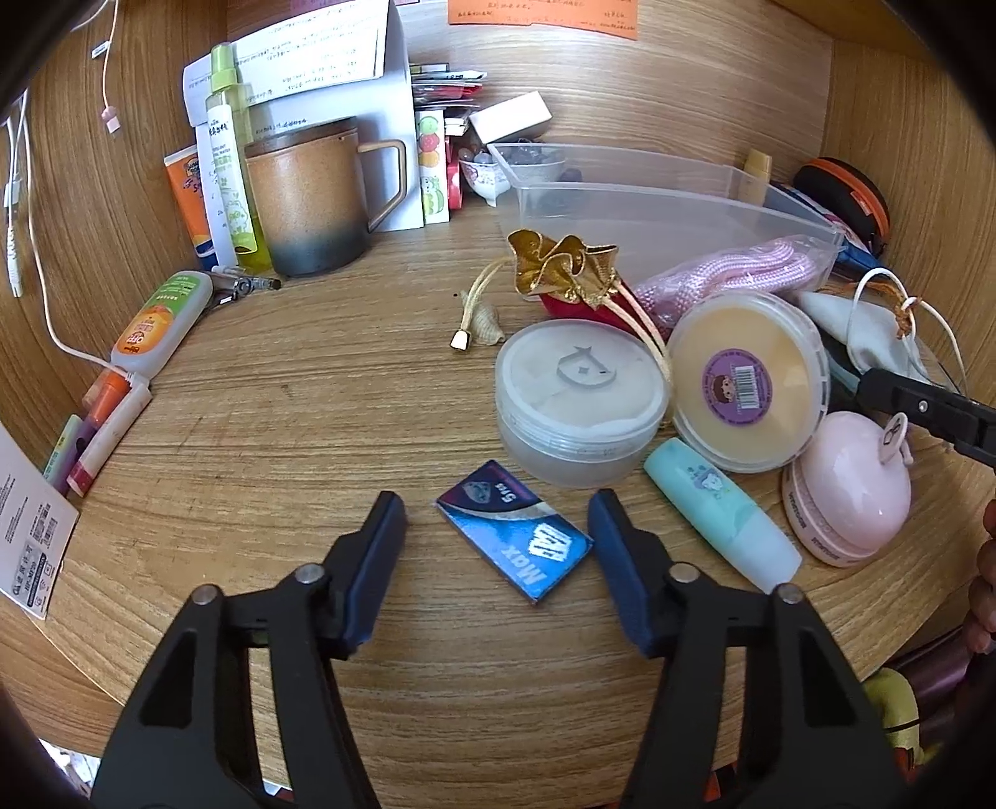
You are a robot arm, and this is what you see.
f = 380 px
If this shot were displayed unmirrored, unlike a selfie preview, is the frosted round jar at 579,402 on the right or left of the brown mug at 312,200? -> right
Would it be false to say the frosted round jar at 579,402 is to the left of the brown mug at 312,200 from the camera's view? -> yes
To switch this shot from landscape to portrait, suppose you rotate it a quarter turn to the right, clockwise. Would the blue gum pack at 517,539 then sit above or below the mint highlighter at 723,517? -> above
Rebuilding this photo as paper cutout layers, should the brown mug at 312,200 be placed behind the gold-red pouch at 567,268? -> yes
To switch this shot from landscape to portrait, suppose you rotate it a quarter turn to the left, counterclockwise. Would the blue gum pack at 517,539 then sit below or above the mint highlighter at 723,517? -> below
